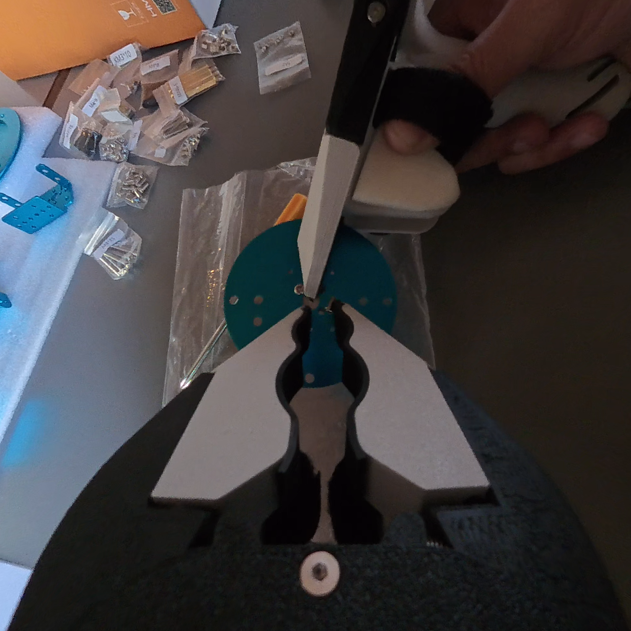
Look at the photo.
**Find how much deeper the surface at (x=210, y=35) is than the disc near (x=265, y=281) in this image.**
About 0.149 meters.

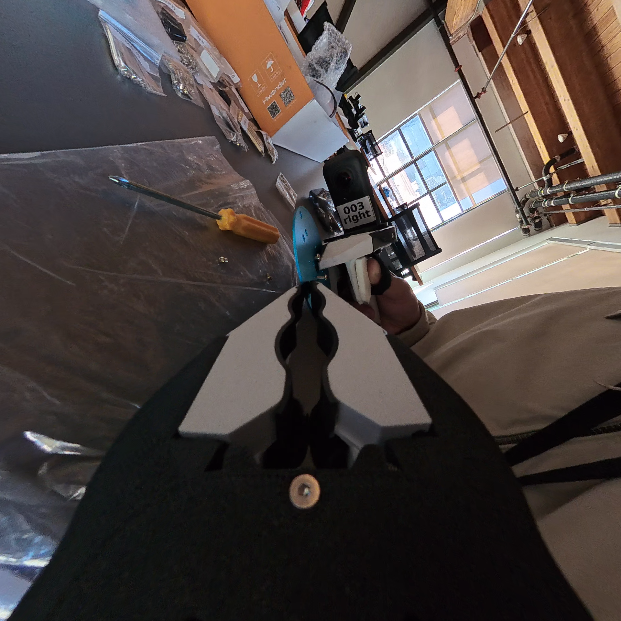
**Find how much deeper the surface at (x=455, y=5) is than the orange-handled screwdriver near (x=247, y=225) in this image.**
About 3.737 meters.

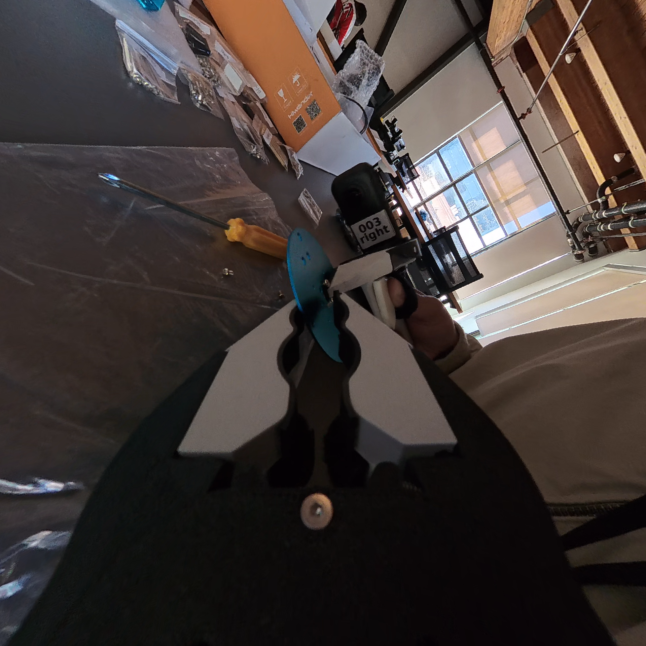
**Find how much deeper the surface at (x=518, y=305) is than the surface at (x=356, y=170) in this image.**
About 4.458 meters.

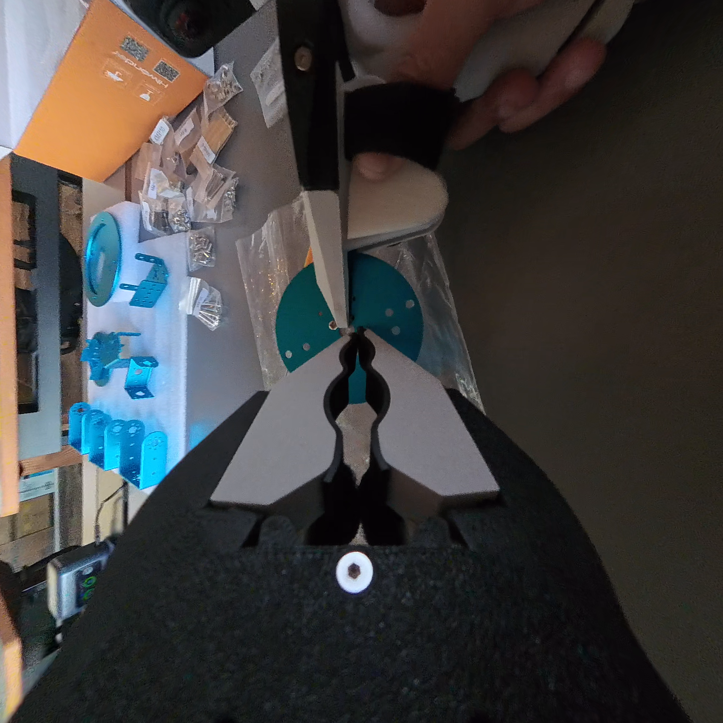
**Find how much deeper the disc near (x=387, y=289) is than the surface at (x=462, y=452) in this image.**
About 0.076 meters.

